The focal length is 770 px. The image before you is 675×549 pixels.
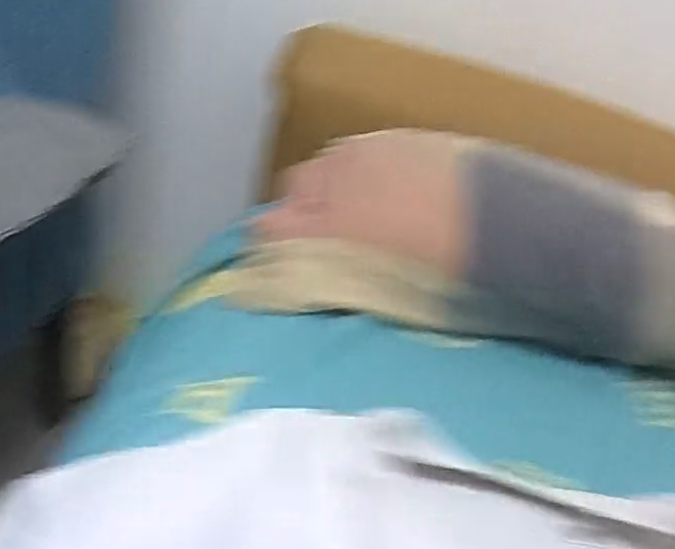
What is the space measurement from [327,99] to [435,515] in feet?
1.909

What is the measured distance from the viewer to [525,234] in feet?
1.879

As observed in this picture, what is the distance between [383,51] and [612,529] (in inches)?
25.35

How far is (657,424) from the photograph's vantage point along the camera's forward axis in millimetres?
523

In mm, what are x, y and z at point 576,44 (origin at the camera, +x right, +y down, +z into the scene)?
(303, -302, 905)

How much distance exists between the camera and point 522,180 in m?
0.600

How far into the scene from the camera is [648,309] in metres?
0.572

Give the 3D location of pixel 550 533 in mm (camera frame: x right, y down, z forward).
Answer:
(106, 119, 342)

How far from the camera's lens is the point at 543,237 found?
22.59 inches

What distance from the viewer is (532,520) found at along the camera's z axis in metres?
0.347

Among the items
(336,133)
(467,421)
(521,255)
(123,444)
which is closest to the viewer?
(123,444)

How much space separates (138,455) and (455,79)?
2.069 ft

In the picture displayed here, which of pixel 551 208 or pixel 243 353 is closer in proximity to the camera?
pixel 243 353

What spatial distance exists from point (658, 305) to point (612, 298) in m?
0.042

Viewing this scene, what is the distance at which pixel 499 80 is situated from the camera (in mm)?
857

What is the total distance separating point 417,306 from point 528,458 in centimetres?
15.6

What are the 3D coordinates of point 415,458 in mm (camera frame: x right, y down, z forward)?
(40, 90, 370)

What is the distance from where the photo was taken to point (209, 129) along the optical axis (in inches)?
40.74

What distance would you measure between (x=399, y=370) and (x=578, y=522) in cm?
17.4

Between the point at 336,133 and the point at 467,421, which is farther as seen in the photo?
the point at 336,133

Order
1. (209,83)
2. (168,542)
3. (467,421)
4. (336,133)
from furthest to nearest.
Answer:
(209,83) > (336,133) > (467,421) > (168,542)

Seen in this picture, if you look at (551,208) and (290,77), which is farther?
(290,77)

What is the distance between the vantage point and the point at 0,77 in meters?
0.849
